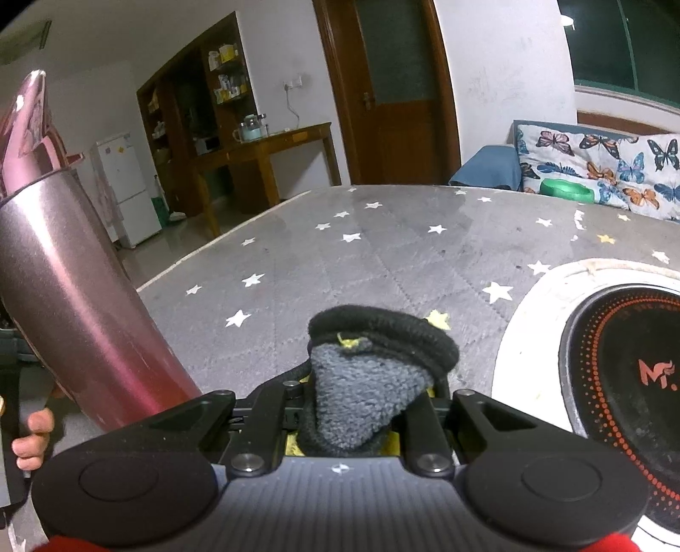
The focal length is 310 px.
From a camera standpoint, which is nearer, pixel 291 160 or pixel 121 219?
pixel 291 160

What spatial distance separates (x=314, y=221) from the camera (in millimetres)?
456

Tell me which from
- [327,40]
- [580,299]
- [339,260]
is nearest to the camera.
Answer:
[580,299]

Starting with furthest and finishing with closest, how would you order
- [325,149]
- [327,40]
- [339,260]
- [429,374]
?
[325,149], [327,40], [339,260], [429,374]

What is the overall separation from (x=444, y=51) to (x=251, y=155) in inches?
54.53

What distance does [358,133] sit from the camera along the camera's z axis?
87.01 inches

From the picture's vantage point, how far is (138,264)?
2827 millimetres

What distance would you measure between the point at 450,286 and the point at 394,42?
95.43 inches

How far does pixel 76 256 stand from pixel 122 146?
439.5cm

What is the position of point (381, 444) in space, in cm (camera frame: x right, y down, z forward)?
(1.1, 3.9, 7.5)

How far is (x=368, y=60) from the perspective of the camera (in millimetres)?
1961

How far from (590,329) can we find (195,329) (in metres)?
0.328

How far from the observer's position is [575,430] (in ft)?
0.397

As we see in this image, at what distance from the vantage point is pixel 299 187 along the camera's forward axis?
2706 mm

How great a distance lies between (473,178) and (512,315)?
1.089 m

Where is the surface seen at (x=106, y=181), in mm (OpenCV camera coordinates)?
(-2926, -1414, 2995)

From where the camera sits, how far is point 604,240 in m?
0.259

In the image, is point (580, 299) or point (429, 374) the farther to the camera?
point (580, 299)

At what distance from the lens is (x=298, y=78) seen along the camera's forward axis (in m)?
2.090

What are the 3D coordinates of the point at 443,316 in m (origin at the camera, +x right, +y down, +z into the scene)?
(0.075, 0.017, 0.219)

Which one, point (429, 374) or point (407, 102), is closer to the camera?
point (429, 374)

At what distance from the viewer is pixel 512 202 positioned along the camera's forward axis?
15.34 inches

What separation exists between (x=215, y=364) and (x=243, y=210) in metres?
3.395
